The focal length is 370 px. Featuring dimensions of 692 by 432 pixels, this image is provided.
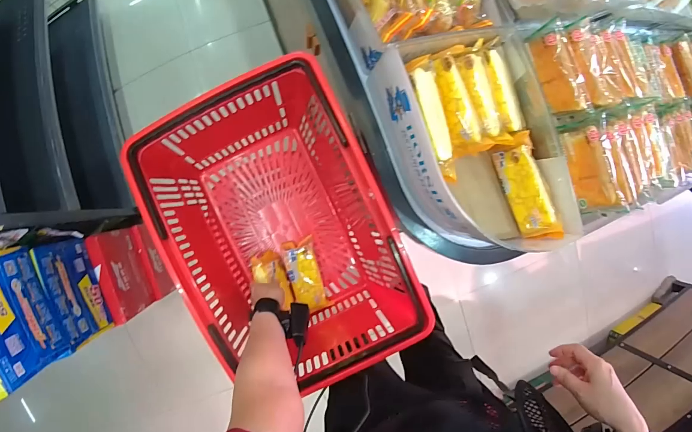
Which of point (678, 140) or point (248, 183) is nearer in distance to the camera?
point (678, 140)

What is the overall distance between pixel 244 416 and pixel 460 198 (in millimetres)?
407

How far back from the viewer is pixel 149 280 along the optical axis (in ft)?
3.241

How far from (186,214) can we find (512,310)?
1357mm

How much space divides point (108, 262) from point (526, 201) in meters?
0.919

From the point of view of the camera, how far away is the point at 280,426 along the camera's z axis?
28.7 centimetres

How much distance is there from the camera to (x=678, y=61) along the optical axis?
44.2 centimetres

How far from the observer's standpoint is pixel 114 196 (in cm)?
103.4

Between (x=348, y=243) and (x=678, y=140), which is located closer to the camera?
(x=678, y=140)

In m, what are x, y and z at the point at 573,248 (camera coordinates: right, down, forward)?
(1.049, 0.117, 1.473)

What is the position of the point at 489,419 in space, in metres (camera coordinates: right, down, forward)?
(0.144, 0.199, 0.307)

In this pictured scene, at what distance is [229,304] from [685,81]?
3.147ft

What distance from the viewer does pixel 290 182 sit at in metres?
0.770

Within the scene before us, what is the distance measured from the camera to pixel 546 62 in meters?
0.405

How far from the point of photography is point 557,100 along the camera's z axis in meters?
0.420

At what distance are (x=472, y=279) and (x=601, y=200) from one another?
100.0 cm

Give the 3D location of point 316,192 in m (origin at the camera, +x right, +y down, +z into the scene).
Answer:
(-0.061, -0.051, 0.774)

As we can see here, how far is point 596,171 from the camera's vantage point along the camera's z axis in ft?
1.337

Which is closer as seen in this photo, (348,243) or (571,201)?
(571,201)

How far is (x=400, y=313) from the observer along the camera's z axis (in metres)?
0.609

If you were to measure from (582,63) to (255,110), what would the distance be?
19.78 inches
